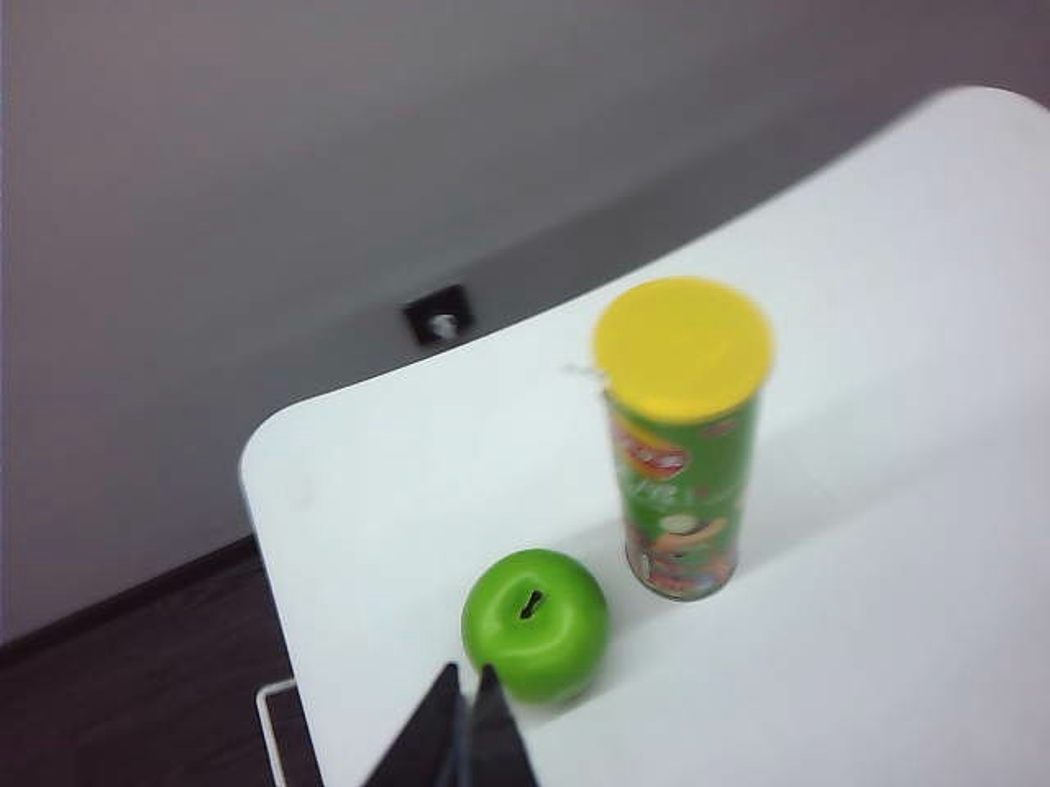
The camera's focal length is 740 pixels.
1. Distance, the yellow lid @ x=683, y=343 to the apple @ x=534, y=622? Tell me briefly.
About 16.9 centimetres apart.
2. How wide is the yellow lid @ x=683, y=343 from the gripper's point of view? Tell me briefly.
6.9 centimetres wide.
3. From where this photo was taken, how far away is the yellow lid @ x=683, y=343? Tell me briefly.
29.7 centimetres, roughly.
